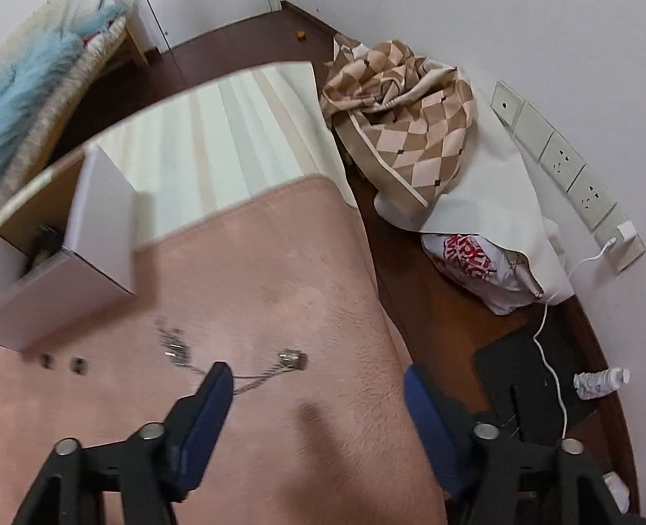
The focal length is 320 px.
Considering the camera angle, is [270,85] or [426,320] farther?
[426,320]

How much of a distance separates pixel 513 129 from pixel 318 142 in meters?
0.52

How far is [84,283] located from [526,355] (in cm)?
69.9

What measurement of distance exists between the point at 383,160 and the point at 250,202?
438mm

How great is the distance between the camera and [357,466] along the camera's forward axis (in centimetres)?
14.1

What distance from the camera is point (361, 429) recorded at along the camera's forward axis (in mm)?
151

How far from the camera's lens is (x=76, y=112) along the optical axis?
60.97 inches

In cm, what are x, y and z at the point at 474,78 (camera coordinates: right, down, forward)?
(35.0, -43.4, 58.4)

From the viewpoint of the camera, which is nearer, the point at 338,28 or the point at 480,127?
the point at 480,127

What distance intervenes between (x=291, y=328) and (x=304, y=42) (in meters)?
1.67

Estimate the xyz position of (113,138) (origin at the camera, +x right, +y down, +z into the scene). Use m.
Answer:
(-0.279, -0.174, 0.333)

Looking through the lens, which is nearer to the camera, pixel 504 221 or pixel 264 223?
pixel 264 223

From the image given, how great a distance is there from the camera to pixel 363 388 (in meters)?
0.16

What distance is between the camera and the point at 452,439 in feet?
0.23

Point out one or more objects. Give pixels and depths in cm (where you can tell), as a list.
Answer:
- checked fabric (403, 118): 63.6 cm
- silver necklace (264, 374)

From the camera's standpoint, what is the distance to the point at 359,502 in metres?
0.13

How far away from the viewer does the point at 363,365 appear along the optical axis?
168 millimetres

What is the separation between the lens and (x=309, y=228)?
0.707ft
